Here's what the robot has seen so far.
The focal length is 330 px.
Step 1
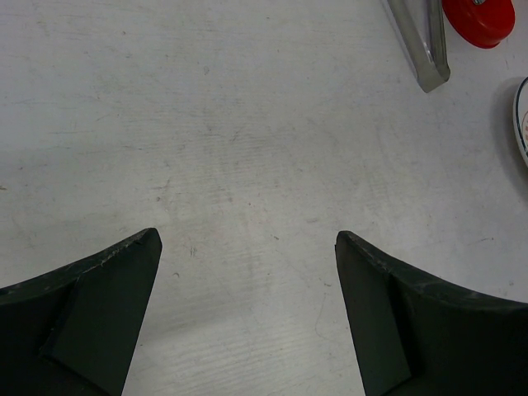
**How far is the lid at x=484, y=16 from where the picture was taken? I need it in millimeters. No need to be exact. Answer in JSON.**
{"answer_mm": 401}

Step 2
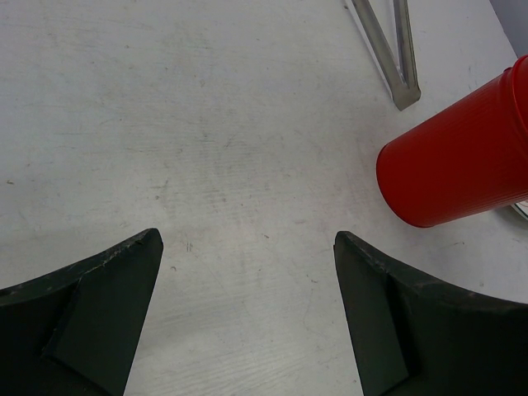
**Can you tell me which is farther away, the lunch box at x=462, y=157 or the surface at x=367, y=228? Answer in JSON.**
{"answer": "surface at x=367, y=228"}

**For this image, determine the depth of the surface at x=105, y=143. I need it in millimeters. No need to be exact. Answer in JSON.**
{"answer_mm": 247}

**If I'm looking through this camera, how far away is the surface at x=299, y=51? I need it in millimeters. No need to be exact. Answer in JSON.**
{"answer_mm": 362}

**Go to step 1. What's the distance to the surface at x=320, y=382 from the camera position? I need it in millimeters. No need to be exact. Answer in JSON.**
{"answer_mm": 242}

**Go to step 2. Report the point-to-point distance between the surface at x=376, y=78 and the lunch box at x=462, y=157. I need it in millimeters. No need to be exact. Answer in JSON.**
{"answer_mm": 182}

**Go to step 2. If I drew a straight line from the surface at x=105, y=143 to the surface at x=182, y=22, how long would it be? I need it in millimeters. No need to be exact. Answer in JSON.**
{"answer_mm": 149}

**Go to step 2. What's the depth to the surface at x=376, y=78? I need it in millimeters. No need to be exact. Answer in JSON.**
{"answer_mm": 402}

